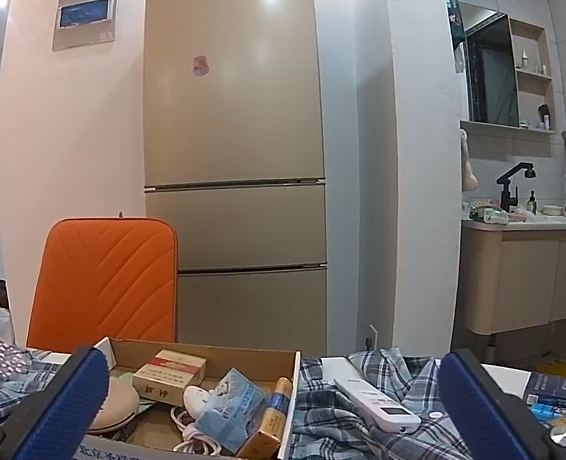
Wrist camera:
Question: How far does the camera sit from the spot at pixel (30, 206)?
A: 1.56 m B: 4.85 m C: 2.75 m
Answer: A

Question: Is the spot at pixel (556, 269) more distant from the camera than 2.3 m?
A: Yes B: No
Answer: B

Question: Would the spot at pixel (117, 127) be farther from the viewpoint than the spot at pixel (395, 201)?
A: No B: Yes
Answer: B

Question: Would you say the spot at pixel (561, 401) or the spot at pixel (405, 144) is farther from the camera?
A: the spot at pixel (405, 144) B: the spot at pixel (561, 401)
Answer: A

